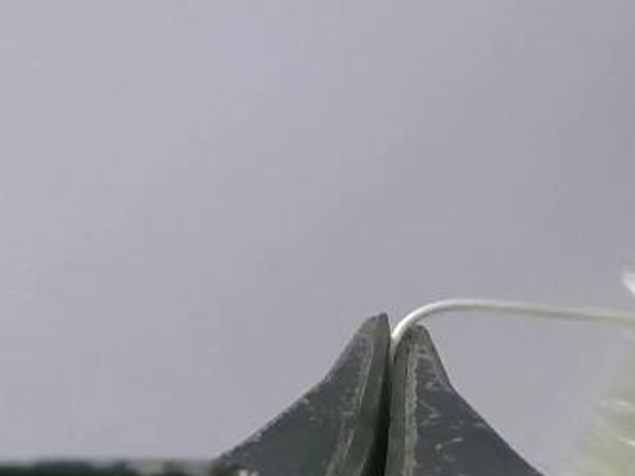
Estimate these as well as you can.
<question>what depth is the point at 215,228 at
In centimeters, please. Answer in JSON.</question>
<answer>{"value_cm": 71.9}</answer>
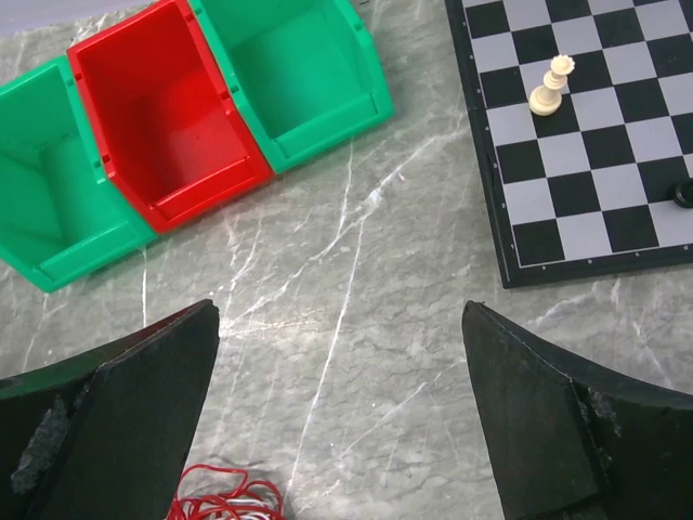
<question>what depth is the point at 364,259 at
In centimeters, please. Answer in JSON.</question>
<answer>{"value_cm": 38.3}</answer>
